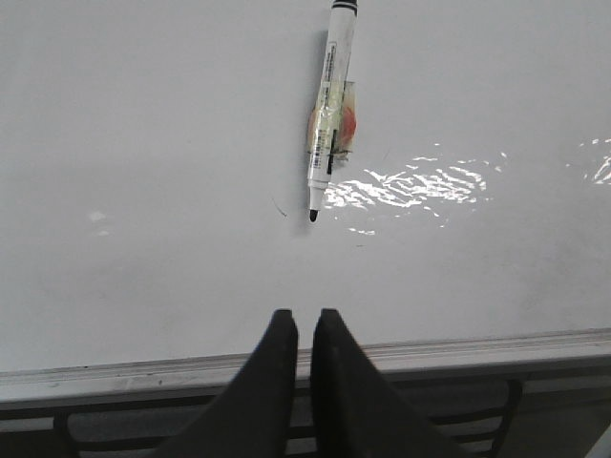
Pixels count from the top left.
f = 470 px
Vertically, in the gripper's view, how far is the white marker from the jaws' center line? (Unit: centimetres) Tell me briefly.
About 3.1 cm up.
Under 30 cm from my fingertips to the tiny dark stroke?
Yes
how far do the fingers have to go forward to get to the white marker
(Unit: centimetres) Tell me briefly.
The white marker: 18.8 cm.
